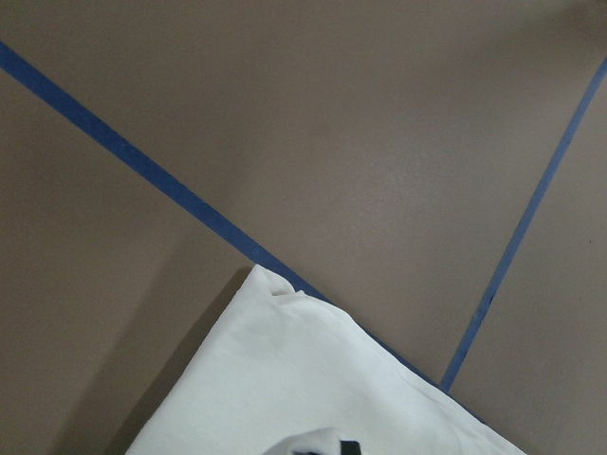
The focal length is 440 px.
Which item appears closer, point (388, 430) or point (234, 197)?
point (234, 197)

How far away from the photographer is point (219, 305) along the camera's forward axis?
246mm

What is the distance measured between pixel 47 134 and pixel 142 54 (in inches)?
2.53

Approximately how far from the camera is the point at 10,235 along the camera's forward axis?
0.21 meters

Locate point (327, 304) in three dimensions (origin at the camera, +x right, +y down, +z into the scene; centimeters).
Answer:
(1.4, 4.5, 26.6)

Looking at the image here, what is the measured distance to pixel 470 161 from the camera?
327mm

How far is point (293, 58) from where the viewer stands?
0.892ft

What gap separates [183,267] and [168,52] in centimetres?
11.8

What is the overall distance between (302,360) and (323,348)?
15mm

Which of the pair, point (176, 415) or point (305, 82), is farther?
point (305, 82)

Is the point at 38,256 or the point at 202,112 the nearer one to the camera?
the point at 38,256

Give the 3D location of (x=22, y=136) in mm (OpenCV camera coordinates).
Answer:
(-135, -45, 211)

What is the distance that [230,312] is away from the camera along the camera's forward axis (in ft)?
0.80

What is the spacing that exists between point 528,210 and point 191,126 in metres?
0.27

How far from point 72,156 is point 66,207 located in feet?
0.08

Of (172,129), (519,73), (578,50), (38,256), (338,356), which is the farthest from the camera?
(578,50)

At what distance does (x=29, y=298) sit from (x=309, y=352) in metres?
0.15

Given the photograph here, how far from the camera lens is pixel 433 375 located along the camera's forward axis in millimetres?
303

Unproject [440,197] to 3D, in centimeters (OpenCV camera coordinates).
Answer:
(9.7, -2.3, 31.3)

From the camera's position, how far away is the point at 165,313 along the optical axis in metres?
0.23

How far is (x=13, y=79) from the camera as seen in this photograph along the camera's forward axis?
210 mm

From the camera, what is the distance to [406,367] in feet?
0.97

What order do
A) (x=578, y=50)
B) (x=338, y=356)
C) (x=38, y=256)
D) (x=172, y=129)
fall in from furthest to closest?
(x=578, y=50)
(x=338, y=356)
(x=172, y=129)
(x=38, y=256)
